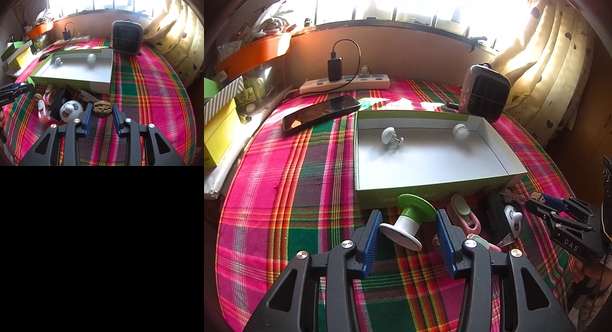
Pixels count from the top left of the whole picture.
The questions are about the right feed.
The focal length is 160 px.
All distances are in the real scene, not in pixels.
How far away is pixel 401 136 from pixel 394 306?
0.225m

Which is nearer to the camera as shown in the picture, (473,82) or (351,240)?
(351,240)

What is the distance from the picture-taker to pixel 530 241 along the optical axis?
0.154 meters

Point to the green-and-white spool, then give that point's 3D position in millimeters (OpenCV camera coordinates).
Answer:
[408,222], at (0, 33, 103)

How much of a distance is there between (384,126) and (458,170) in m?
0.134

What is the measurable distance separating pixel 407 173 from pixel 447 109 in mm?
233

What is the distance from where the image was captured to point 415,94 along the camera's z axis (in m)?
0.387

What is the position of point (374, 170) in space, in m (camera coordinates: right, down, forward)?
(-0.042, -0.003, 0.190)

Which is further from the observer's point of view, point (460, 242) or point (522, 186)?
point (522, 186)

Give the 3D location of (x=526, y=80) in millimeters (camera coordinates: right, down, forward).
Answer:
(525, -413, 460)

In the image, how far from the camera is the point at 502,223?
0.140m

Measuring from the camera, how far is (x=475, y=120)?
0.911 feet

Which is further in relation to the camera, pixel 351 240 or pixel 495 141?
pixel 495 141

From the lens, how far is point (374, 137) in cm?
23.1

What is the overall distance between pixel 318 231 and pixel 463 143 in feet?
0.826

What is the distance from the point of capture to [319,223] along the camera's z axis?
0.449 feet

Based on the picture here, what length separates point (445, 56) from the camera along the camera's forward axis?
451mm

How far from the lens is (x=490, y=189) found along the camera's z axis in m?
0.196
